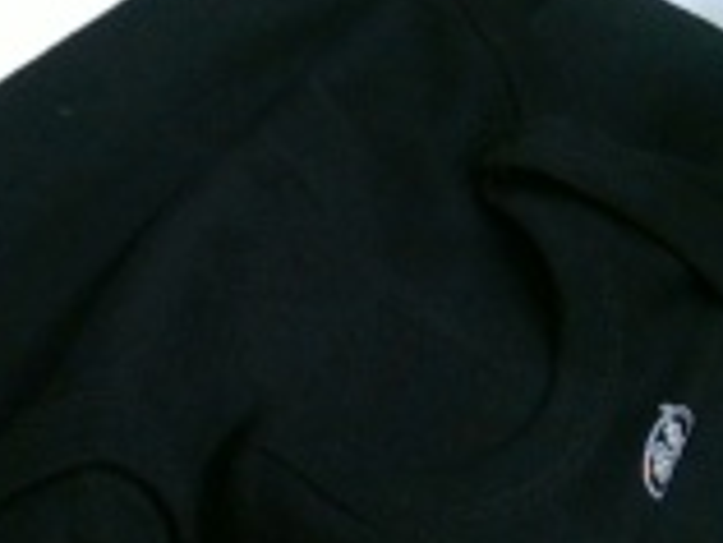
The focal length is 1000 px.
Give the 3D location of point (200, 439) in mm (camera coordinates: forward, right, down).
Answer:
(207, -34, 35)

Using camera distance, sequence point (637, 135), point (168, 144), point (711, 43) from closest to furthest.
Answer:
point (168, 144)
point (637, 135)
point (711, 43)

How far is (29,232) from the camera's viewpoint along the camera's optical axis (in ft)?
0.784

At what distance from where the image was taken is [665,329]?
0.275 meters

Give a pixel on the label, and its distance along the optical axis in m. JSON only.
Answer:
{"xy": [670, 448], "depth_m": 0.251}

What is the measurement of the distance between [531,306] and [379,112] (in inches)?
2.91

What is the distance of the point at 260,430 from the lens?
223 millimetres

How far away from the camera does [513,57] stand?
32.6 cm

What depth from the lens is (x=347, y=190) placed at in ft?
0.899

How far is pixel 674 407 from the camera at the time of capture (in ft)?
0.849

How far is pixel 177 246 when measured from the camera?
0.801 feet

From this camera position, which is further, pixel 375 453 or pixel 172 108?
pixel 172 108

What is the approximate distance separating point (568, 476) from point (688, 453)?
34mm

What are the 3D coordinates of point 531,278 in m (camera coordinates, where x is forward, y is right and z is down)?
(0.273, 0.044, 0.002)

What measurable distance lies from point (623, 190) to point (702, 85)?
0.073 meters

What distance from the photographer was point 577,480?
0.238 meters

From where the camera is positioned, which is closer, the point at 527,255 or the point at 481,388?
the point at 481,388

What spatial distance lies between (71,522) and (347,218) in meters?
0.130
